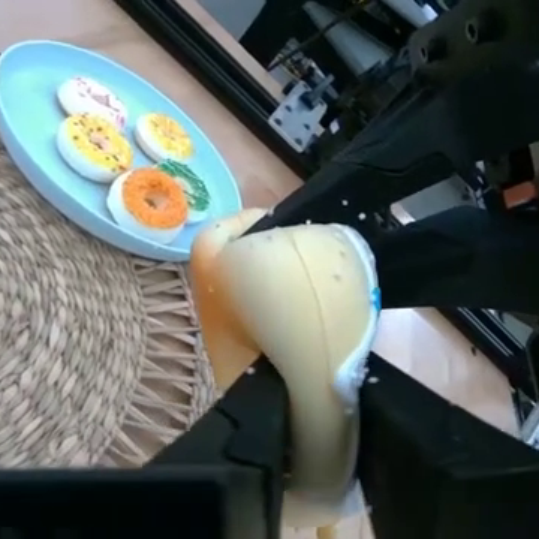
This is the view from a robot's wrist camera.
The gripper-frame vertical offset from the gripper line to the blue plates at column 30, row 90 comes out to 0.061 m up.
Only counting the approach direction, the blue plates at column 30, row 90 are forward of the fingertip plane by 0.220 m.
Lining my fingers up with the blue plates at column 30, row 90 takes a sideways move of 0.156 m to the left.
